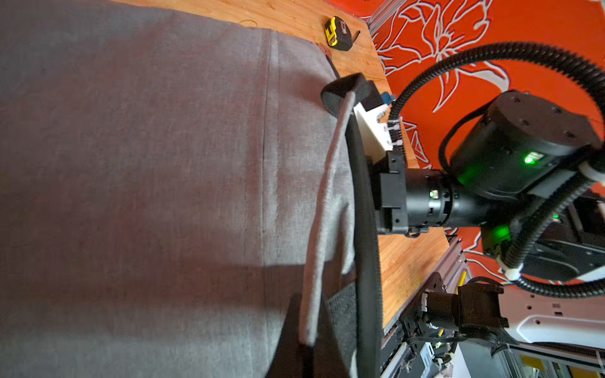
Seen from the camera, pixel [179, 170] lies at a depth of 111mm.
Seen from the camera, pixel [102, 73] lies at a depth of 133mm.
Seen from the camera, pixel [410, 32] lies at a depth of 694mm.
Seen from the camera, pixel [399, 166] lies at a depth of 183mm.
